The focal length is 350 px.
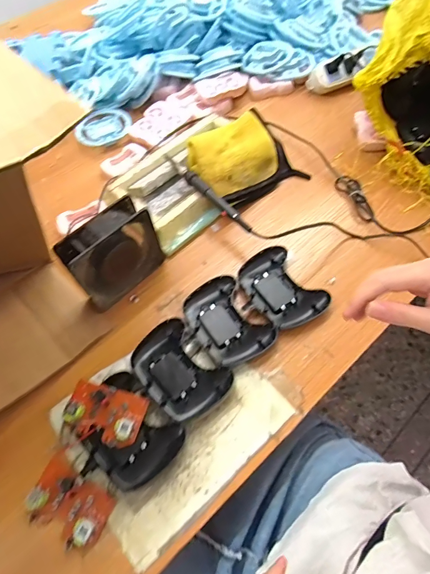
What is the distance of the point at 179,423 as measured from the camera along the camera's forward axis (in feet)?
1.312

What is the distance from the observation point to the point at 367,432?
1085 mm

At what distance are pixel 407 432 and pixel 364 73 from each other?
1.022 m

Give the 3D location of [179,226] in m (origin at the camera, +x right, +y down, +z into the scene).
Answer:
(-0.054, -0.092, 0.530)

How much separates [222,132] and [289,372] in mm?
394

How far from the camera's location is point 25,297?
0.510m

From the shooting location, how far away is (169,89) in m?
0.711

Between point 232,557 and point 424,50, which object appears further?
point 424,50

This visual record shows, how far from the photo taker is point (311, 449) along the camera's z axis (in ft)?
1.482

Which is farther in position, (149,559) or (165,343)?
(165,343)

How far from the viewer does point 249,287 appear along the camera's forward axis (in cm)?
49.1

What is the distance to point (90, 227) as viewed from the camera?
42.0 centimetres

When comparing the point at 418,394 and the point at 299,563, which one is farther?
the point at 418,394

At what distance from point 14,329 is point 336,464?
457mm

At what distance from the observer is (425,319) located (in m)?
0.280

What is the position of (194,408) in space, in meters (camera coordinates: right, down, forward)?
(-0.024, 0.143, 0.411)

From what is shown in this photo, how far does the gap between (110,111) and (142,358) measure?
522mm

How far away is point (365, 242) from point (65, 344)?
45.7cm

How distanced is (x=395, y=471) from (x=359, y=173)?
17.57 inches

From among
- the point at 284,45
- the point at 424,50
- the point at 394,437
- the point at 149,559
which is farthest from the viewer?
the point at 394,437

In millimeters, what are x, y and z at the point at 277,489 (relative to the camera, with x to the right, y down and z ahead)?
(78, 254, 438)

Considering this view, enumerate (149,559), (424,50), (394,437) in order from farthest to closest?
(394,437) > (424,50) > (149,559)

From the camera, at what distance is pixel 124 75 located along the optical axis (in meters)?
0.667
